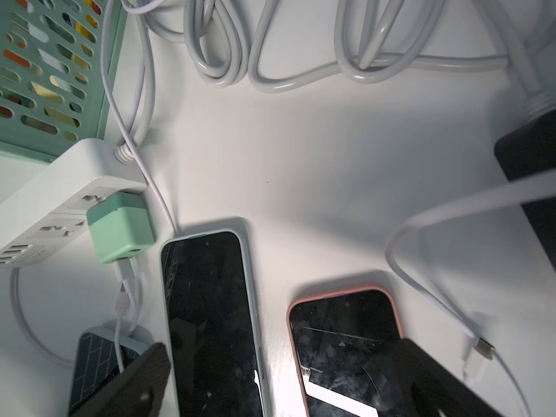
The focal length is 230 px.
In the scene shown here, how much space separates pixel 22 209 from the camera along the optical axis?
0.180m

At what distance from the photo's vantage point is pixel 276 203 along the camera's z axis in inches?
7.16

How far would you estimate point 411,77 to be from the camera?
0.167m

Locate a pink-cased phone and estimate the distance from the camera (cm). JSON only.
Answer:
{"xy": [343, 325], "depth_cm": 15.8}

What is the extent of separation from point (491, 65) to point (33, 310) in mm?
437

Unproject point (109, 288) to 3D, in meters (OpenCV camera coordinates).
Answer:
(-0.156, 0.069, 0.212)

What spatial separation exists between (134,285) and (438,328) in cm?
23.7

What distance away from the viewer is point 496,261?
5.75 inches

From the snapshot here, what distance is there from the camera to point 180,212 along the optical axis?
0.659ft

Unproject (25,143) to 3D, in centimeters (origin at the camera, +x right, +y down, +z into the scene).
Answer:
(-19.0, -4.5, 17.3)

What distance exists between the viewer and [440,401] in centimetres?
6.8

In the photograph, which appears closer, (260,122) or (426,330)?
(426,330)

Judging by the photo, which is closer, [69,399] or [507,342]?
[507,342]

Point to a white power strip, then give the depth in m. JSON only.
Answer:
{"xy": [36, 213], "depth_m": 0.177}

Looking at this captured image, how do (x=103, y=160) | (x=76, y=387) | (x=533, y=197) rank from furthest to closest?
(x=76, y=387) > (x=103, y=160) > (x=533, y=197)

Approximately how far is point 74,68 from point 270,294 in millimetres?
238

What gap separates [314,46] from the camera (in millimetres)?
185

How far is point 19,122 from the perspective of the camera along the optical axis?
0.168 meters
